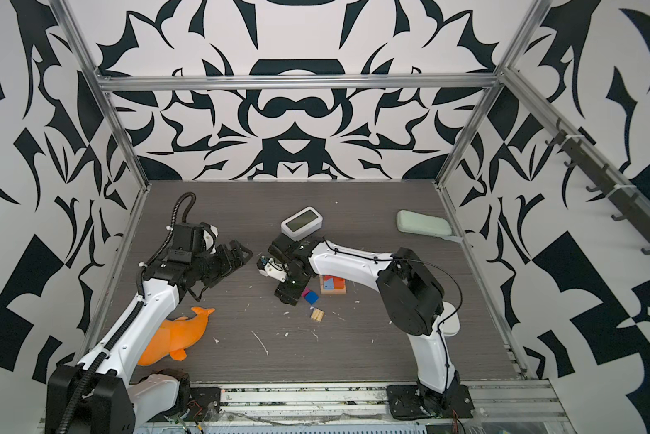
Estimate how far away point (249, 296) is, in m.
0.946
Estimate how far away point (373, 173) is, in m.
1.258
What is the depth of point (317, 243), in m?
0.699
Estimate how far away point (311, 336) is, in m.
0.863
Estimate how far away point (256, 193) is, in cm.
127.9
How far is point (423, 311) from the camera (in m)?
0.529
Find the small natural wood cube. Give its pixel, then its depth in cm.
(317, 315), 88.3 cm
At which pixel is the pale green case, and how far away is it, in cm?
(415, 221), 108.3 cm
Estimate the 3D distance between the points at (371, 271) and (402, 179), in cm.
83.0
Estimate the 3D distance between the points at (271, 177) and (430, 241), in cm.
62.9
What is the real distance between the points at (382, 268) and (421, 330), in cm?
11.7
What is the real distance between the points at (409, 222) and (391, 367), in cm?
48.1
